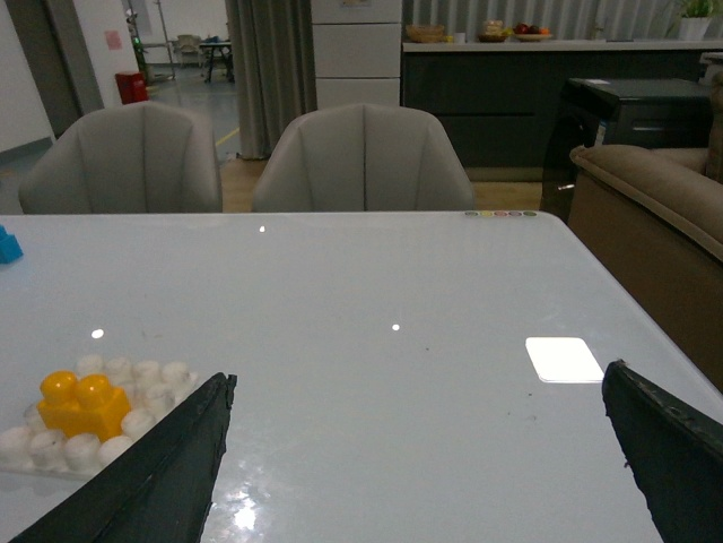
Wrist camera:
How far does the camera sit from the spot at (656, 218)? Use centimetres. Roughly is fine. Leave out the unit.
118
Tell me if the spot at (301, 291) is nearer to the camera than 200 cm.
yes
Need depth of the yellow block near (80, 406) from the camera. Use centimetres. Roughly is fine. Leave out the unit.
38
Between the spot at (473, 376) and the spot at (684, 454), how far is it? Use centimetres. Roughly is fine. Leave out the unit.
43
Tell me the distance from the viewpoint to the spot at (684, 454). Use centimetres. Roughly is fine. Leave out the unit.
8
Length of the straight line joining the spot at (656, 218) and the yellow block near (80, 406)? Use centimetres. Roughly is fine. Leave out the unit.
132
Guess how far the spot at (484, 503) is from the lens. Use centimetres. Roughly is fine. Leave out the unit.
36
